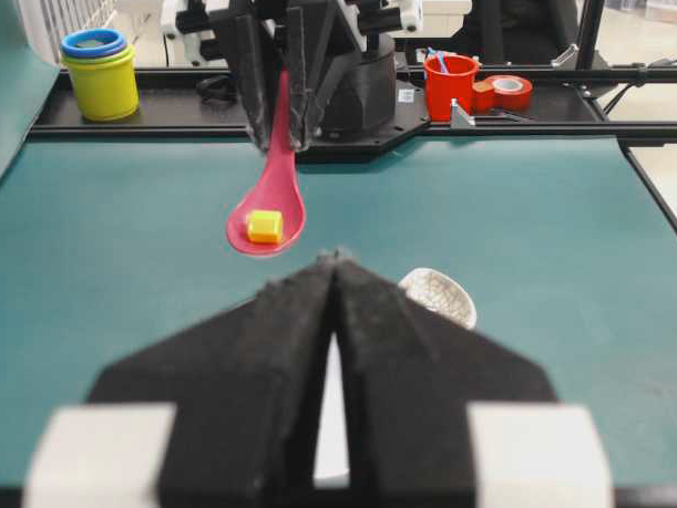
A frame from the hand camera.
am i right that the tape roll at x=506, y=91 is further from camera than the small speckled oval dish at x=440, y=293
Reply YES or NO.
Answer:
YES.
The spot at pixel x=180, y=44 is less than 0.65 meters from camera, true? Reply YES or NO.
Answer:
YES.
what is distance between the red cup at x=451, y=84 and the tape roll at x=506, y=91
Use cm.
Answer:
9.3 centimeters or so.
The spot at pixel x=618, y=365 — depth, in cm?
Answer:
Maybe 51.7 centimeters.
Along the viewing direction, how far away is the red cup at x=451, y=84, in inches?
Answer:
Roughly 32.0 inches from the viewpoint.
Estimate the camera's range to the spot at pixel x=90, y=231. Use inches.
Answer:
It's about 25.7 inches away.
